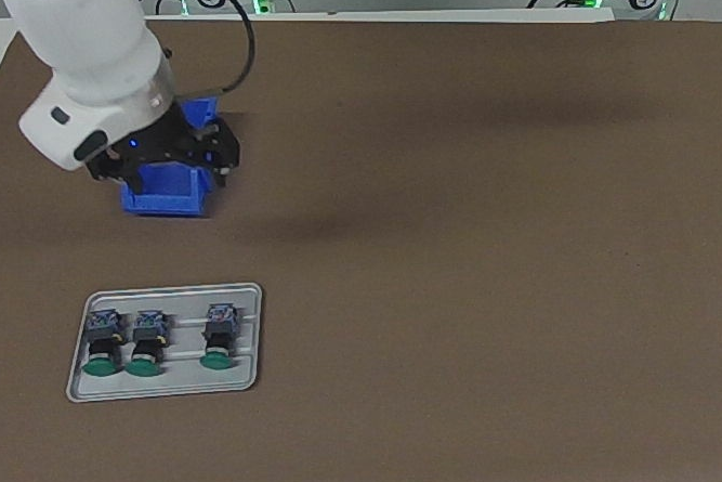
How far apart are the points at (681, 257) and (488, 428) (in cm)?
37.4
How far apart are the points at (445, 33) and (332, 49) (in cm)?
20.8
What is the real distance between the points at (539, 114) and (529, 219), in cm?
20.5
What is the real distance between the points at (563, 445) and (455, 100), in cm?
56.1
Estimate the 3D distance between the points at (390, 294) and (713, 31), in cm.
78.0
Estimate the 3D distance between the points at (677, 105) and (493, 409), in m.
0.603
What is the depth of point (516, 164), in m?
1.061
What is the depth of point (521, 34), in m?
1.227
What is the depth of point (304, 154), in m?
1.066
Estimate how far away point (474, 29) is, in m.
1.234
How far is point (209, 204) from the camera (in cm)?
100.5
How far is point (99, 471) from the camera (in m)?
0.791
